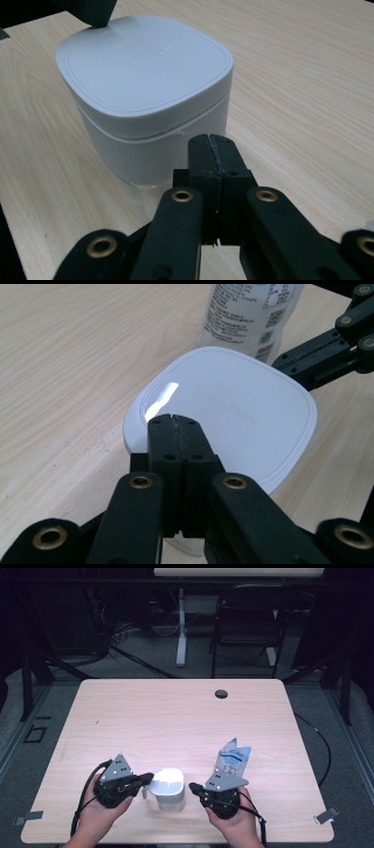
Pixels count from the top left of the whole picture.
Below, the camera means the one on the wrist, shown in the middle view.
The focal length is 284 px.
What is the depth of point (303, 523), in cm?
22.3
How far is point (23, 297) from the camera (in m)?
0.383
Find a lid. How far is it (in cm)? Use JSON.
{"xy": [246, 406], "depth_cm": 11.9}
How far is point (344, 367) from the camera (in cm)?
15.4
